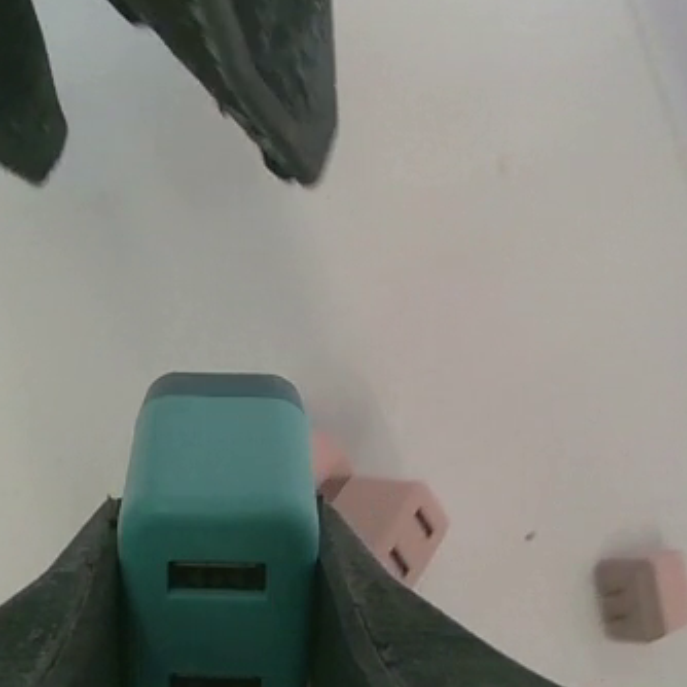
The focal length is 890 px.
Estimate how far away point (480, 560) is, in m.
0.426
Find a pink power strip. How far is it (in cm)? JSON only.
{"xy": [393, 513], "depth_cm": 30.6}
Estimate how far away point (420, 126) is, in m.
0.442
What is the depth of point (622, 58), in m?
0.549
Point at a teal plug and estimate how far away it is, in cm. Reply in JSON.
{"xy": [219, 509], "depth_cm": 11.6}
